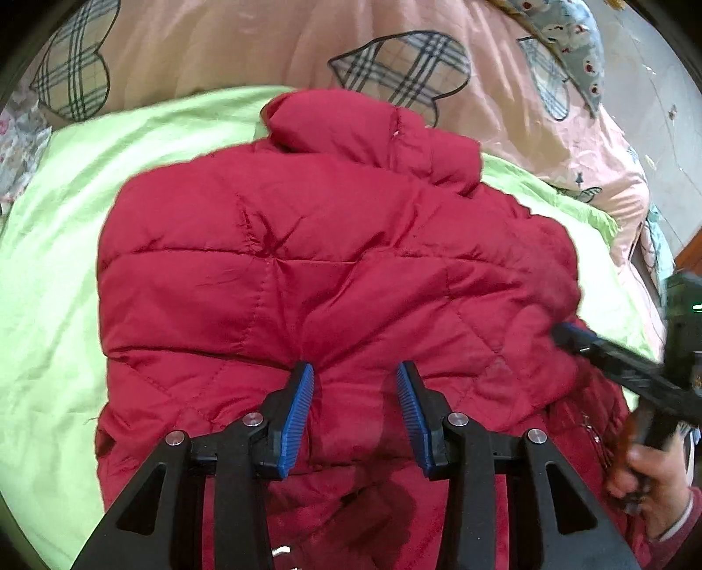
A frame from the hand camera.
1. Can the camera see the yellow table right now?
no
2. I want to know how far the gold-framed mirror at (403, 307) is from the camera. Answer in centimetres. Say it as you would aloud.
not in frame
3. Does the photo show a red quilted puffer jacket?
yes
